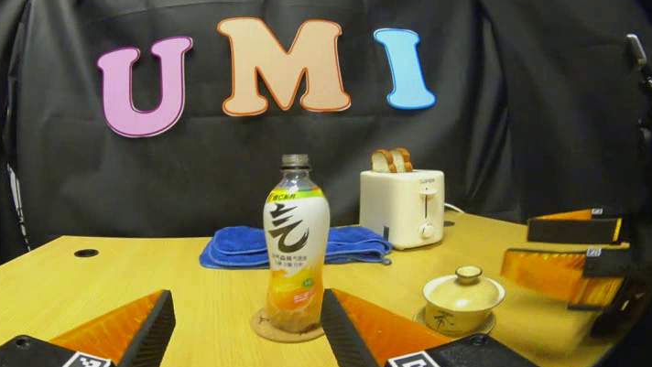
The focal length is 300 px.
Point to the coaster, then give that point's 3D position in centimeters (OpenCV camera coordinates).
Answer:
(278, 335), at (-3.7, 17.7, 26.2)

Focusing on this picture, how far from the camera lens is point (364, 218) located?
669 mm

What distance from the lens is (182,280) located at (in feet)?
1.258

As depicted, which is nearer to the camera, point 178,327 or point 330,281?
point 178,327

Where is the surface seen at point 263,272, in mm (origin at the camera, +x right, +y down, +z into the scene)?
(-93, 163, 441)

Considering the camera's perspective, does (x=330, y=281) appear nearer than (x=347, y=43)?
Yes

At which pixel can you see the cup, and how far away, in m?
[457,298], 0.234 m

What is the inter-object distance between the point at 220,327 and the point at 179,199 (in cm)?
47.5

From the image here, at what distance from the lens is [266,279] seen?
0.414m

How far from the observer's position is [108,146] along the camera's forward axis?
1.877 feet

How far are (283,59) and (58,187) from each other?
708 mm

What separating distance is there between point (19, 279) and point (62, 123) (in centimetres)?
47.5

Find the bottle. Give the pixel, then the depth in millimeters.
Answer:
[296,245], 249 millimeters

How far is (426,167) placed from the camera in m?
0.867

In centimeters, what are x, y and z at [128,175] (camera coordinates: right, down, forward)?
(-47.9, -1.7, 59.9)

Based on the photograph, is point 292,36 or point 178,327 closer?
point 178,327

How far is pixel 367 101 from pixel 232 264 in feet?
2.030

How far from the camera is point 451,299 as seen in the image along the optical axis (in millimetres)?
235

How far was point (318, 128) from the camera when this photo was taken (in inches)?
29.66

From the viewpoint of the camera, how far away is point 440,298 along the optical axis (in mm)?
240
